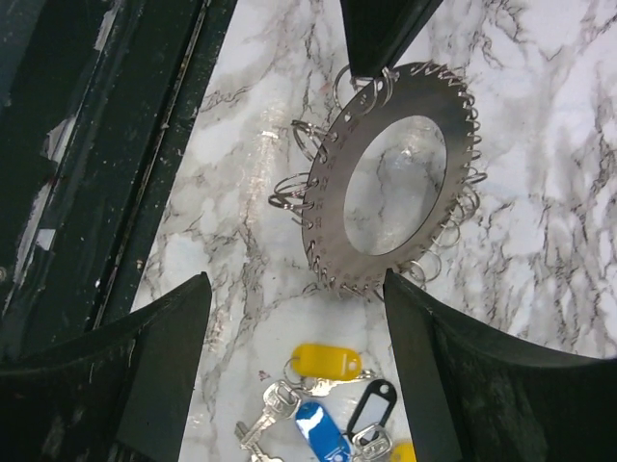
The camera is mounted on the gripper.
(1) how far till the fingertips are even with the yellow tag at 322,361
(in centimeters) A rough figure will do. Number only.
Solution: 2
(2) In which direction and by how much should the end effector translate sideways to align with the blue key tag at 315,423 (centimeters)? A rough figure will do.
Solution: 1 to the right
(3) Left or right: which way must the jaws travel to line up with the yellow tag at 322,361?
Solution: right
